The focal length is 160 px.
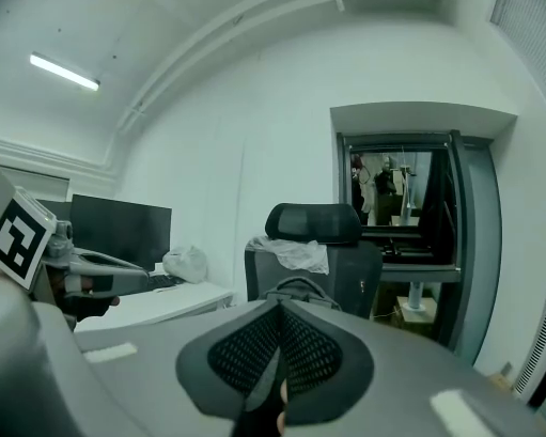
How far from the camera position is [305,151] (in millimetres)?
777

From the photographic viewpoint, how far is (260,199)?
883 millimetres

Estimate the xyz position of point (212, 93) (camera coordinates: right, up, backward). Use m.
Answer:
(-0.604, 1.217, -1.315)

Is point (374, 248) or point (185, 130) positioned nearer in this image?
point (374, 248)

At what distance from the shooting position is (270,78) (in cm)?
96.8

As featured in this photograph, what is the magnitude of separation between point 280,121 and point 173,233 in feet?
3.999

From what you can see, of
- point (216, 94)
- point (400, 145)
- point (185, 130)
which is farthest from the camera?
point (185, 130)

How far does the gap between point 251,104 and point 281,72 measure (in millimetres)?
324

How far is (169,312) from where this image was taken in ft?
1.736

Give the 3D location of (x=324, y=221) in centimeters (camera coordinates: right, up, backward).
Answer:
(19.3, -1.2, -59.1)

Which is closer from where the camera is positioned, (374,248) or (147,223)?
(374,248)

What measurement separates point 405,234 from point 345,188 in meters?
0.759

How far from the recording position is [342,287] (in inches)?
20.10

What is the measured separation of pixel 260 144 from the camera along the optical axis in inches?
36.52

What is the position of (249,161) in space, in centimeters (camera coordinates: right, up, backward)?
(-14.4, 34.3, -95.1)

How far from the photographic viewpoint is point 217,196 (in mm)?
1060

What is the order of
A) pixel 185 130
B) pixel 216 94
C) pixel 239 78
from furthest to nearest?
1. pixel 185 130
2. pixel 216 94
3. pixel 239 78

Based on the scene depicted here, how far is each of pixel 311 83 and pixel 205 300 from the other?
52.59 inches

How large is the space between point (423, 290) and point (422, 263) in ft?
2.957

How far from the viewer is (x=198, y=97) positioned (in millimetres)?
1439

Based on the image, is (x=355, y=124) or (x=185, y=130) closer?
(x=355, y=124)

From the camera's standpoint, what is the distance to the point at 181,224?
1.245m

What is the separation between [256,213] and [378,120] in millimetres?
863
